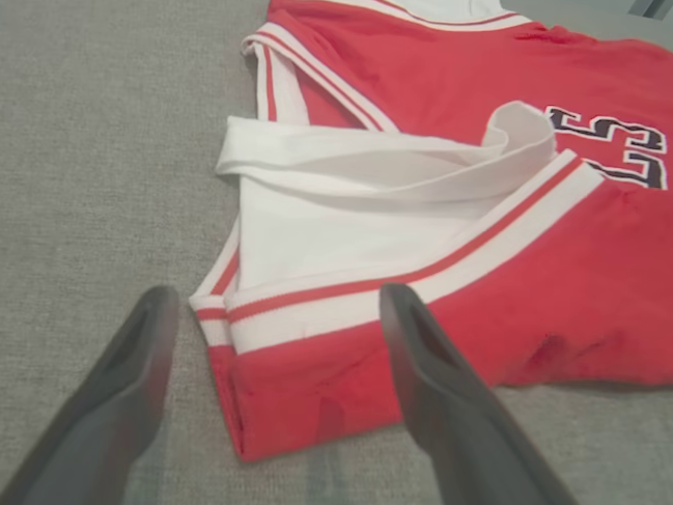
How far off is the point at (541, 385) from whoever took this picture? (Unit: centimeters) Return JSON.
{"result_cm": 17.3}
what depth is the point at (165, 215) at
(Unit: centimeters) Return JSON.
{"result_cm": 17.6}
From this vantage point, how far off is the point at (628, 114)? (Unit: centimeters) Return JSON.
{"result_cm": 28.5}
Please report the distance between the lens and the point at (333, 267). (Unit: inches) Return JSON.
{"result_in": 6.6}
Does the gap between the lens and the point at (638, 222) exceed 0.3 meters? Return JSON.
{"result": false}
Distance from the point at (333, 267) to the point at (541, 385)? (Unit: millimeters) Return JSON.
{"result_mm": 79}
